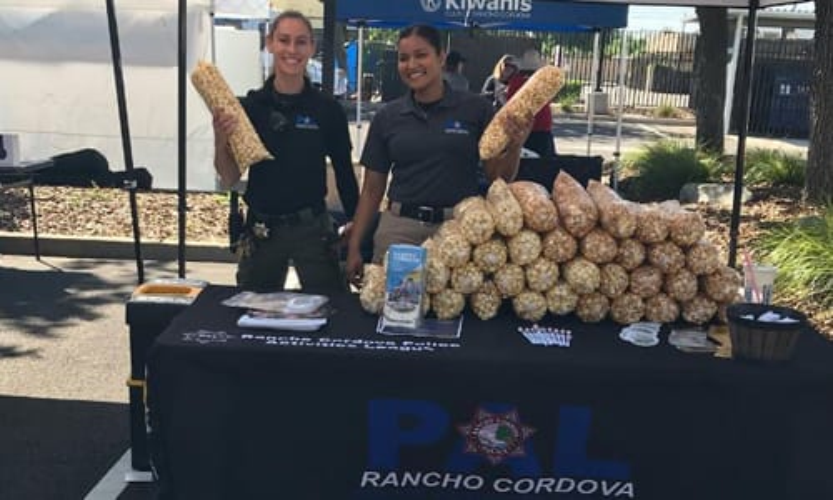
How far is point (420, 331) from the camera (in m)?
2.627
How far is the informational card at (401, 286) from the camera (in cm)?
259.2
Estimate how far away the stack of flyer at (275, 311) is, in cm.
274.7
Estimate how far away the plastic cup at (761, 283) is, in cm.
283.4
